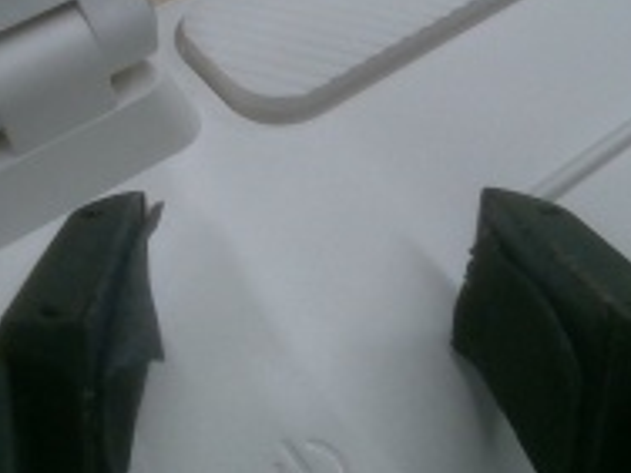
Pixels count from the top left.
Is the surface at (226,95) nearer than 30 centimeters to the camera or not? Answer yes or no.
yes

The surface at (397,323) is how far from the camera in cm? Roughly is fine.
11

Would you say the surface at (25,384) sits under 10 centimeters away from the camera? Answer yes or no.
yes

